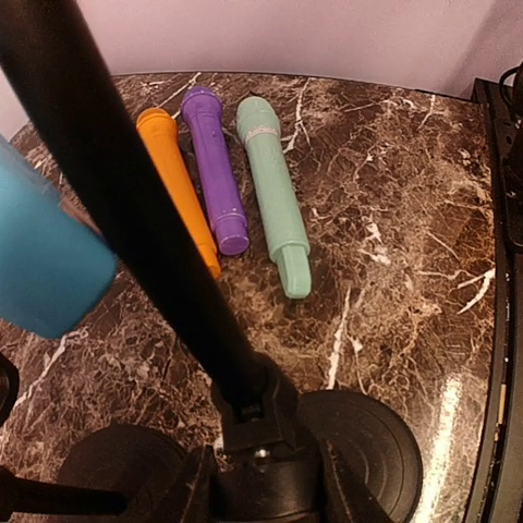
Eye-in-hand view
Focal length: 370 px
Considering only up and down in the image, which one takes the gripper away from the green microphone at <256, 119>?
down
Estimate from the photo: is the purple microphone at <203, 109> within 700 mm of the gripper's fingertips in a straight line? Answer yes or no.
yes
